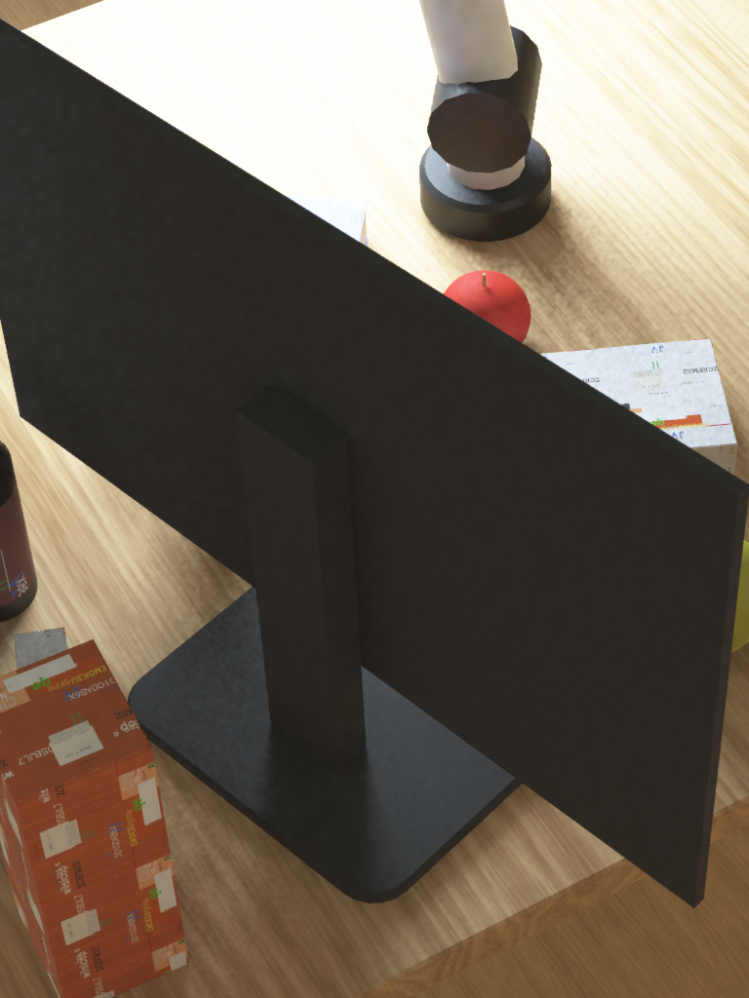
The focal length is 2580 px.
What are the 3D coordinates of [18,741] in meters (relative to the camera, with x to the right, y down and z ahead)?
(-0.178, 0.121, 1.288)

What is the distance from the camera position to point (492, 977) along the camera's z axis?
2235mm

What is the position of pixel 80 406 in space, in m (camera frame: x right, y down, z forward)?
(-0.174, -0.055, 1.531)

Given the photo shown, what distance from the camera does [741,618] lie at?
1.52 m

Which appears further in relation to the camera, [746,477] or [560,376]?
[746,477]

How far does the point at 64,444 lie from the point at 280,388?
0.28 meters

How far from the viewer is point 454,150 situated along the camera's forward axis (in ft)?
5.78

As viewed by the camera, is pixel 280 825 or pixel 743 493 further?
pixel 280 825

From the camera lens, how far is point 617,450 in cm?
115.1

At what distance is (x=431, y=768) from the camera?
150.7 centimetres

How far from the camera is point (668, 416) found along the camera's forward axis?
1.65 meters

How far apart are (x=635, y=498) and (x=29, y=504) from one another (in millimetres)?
608

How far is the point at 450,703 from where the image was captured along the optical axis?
141.4cm

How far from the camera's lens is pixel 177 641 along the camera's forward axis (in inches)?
62.55

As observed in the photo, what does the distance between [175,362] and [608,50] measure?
0.67m

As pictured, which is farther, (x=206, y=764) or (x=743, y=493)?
(x=206, y=764)

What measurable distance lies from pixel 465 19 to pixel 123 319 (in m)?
0.40
